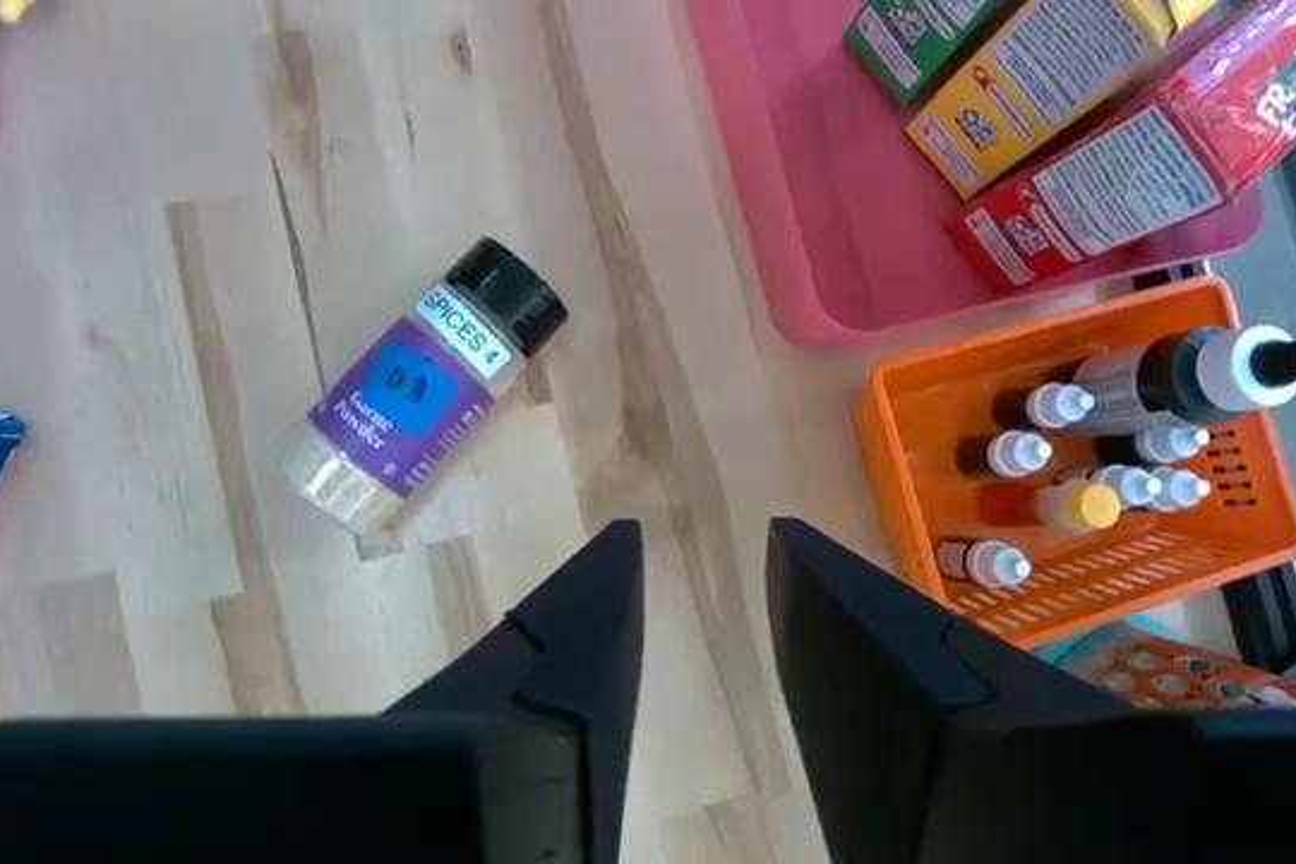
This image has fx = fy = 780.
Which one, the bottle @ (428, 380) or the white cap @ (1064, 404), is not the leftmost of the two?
the white cap
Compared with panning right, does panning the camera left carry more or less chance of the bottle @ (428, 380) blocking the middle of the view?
more
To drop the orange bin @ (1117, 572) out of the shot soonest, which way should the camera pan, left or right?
left
